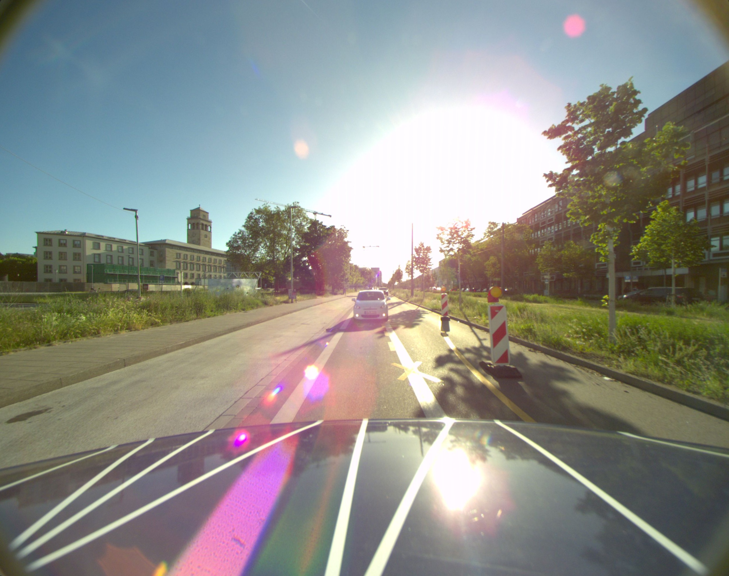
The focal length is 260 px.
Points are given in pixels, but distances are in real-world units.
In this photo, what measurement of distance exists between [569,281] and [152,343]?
6250 centimetres

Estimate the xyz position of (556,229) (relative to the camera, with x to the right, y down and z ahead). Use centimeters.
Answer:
(3843, -1231, 5170)

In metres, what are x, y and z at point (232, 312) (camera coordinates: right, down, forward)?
(-7.38, 1.20, 14.13)

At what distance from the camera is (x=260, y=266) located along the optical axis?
191 feet

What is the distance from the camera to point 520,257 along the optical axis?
66.7 m

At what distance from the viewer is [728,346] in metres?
4.41

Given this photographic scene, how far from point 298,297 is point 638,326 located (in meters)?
25.6

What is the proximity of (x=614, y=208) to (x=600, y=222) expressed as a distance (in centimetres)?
42

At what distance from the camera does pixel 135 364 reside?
5.13 meters

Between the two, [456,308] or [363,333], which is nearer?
[363,333]

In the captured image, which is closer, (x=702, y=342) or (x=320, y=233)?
(x=702, y=342)

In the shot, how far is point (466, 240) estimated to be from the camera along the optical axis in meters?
14.4

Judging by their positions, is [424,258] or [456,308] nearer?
[456,308]

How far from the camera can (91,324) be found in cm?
727

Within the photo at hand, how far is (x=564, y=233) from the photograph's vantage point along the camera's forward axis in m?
49.3

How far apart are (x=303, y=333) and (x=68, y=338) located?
19.6 feet

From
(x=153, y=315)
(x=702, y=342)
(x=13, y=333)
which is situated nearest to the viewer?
(x=702, y=342)

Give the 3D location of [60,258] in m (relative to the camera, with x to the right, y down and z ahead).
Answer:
(-94.36, -10.08, 79.03)

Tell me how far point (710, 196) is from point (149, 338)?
174 ft

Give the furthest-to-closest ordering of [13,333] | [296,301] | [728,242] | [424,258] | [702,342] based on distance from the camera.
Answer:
[728,242] → [424,258] → [296,301] → [13,333] → [702,342]

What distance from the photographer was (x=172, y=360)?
5932mm

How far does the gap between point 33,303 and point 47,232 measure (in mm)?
91850

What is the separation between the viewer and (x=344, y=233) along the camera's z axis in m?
50.1
